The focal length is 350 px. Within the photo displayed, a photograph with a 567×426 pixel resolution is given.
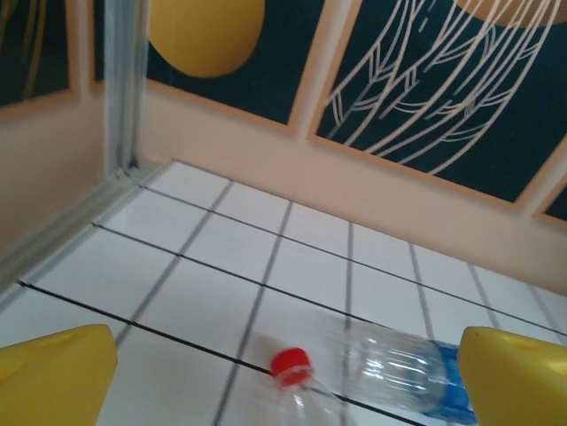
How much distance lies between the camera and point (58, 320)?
0.950 ft

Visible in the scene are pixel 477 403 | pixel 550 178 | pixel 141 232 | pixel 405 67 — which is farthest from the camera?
pixel 550 178

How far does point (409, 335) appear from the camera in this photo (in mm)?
389

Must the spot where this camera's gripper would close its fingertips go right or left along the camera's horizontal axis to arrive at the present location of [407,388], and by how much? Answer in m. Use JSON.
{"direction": "right", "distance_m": 0.104}

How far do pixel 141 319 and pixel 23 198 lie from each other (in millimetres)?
202

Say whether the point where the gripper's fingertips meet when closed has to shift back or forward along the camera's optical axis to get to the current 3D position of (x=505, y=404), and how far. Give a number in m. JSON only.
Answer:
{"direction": "back", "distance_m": 0.018}

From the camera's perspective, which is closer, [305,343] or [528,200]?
[305,343]

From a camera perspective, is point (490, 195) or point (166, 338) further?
point (490, 195)

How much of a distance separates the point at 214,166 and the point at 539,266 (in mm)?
538

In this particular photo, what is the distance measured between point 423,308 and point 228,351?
256 mm

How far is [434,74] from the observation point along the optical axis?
43.9cm

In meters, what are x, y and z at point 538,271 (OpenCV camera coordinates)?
(0.408, 0.089, 0.552)

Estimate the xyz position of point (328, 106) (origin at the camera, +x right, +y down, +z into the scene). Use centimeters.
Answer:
(6.4, -15.0, 48.1)

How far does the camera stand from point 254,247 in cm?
44.0

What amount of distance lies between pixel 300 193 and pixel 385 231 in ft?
0.489

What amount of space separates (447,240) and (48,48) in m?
0.581

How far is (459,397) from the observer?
278 mm

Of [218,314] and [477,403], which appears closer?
[477,403]

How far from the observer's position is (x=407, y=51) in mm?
432

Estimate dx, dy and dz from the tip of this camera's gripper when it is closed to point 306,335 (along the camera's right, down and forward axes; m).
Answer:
(0.023, 0.086, 0.257)

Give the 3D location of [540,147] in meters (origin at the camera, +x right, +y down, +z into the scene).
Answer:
(0.345, -0.089, 0.461)

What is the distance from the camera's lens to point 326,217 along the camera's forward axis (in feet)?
1.794

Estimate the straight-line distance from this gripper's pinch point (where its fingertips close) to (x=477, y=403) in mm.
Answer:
50

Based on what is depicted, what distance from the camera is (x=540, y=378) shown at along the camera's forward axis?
6.6cm

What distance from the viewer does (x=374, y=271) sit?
0.469m

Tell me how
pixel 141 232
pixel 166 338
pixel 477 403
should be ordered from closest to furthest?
pixel 477 403, pixel 166 338, pixel 141 232

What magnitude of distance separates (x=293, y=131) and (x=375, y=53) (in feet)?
0.483
